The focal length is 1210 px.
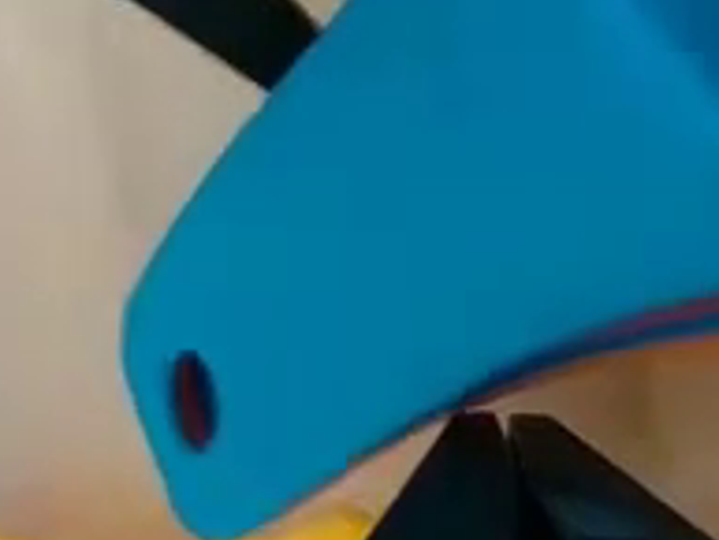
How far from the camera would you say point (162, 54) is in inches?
7.88

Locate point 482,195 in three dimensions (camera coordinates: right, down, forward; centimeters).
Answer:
(1.0, -0.6, 9.7)

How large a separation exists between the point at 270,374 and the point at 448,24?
0.123 feet

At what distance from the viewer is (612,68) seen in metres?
0.089

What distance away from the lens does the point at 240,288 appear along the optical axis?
117 millimetres

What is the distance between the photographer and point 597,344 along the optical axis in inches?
3.81

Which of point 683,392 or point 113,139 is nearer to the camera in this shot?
point 683,392

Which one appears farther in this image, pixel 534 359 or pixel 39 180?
pixel 39 180

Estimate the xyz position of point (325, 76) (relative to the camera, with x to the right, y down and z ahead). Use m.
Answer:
(-0.003, -0.017, 0.106)

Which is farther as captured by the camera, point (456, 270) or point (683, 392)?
point (683, 392)

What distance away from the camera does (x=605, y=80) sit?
89 mm

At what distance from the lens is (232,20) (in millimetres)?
117

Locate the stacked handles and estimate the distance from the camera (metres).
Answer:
(333, 374), 0.109 metres

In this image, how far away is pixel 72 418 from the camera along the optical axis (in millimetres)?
202

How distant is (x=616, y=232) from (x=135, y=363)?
0.060 metres

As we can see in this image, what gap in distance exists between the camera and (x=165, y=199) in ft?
0.644

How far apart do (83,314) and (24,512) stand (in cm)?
3.5
